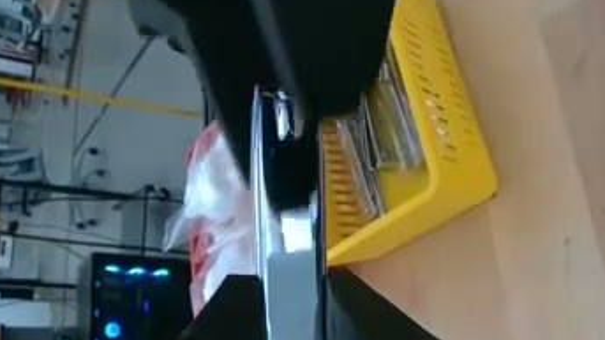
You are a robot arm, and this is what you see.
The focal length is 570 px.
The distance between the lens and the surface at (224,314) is 8.2 centimetres.
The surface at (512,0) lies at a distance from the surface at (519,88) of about 4.5 centimetres.
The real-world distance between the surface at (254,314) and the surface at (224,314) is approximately 0.4 centimetres.
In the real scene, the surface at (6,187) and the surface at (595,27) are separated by 300.1 centimetres, point to point.
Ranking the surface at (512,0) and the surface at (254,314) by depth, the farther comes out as the surface at (512,0).
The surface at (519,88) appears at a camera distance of 27.4 centimetres.
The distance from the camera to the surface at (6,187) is 276.3 centimetres.
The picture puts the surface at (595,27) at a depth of 24.8 centimetres.
